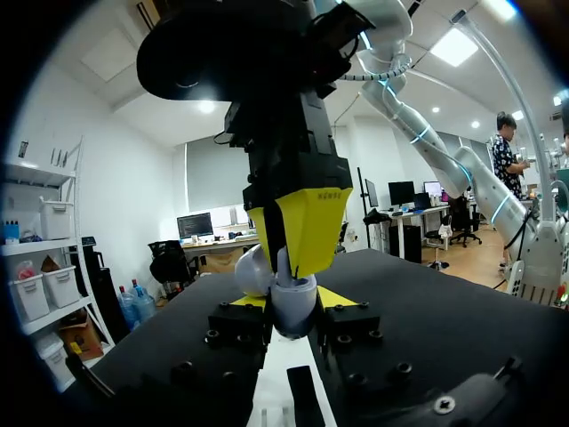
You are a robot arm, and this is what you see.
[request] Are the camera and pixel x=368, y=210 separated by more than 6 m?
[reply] nope
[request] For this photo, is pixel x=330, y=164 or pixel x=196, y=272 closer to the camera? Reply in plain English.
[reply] Depth-wise, of pixel x=330, y=164 and pixel x=196, y=272, the nearer is pixel x=330, y=164.
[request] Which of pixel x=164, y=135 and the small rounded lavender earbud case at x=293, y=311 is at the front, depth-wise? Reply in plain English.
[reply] Of pixel x=164, y=135 and the small rounded lavender earbud case at x=293, y=311, the camera is closer to the small rounded lavender earbud case at x=293, y=311.
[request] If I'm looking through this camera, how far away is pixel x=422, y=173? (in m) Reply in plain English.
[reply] The depth at pixel x=422, y=173 is 2.99 m.
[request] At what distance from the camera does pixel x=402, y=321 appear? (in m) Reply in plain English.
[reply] The camera is separated from pixel x=402, y=321 by 0.21 m.
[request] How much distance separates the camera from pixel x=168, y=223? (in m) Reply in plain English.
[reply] Relative to the camera, pixel x=168, y=223 sits at a depth of 2.50 m.
